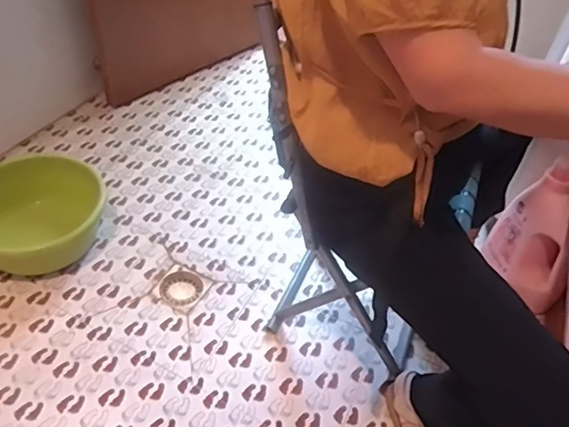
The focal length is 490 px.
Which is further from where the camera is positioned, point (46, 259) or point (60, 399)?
point (46, 259)

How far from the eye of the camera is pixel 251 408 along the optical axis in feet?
3.21

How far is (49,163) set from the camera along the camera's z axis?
1282mm

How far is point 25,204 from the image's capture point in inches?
49.43

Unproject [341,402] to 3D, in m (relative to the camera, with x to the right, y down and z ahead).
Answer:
(0.117, 0.387, 1.005)

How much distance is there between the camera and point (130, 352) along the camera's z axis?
103.0 cm

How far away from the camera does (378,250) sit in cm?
71.9

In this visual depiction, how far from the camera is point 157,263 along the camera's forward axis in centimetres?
121.9

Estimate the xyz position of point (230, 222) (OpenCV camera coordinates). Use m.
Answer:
(-0.155, 0.026, 1.364)

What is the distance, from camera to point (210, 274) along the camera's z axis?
121.8 cm

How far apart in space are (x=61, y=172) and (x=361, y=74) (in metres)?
0.99

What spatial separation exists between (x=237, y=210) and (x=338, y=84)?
0.83 meters

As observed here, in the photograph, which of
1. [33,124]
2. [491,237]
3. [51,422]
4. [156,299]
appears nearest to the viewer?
[51,422]

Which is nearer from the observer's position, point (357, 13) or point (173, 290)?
point (357, 13)

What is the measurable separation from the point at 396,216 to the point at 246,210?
78.4cm

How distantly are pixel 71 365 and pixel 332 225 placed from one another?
65.0cm

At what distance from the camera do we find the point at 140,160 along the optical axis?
4.926 ft

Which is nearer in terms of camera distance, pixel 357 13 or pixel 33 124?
pixel 357 13

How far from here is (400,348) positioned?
110.5cm

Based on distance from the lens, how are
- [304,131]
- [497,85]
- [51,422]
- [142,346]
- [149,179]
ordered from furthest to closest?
[149,179]
[142,346]
[51,422]
[304,131]
[497,85]

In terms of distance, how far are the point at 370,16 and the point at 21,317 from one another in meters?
0.98

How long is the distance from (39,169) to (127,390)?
653mm

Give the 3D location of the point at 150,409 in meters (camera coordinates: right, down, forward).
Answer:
(-0.266, 0.388, 0.946)
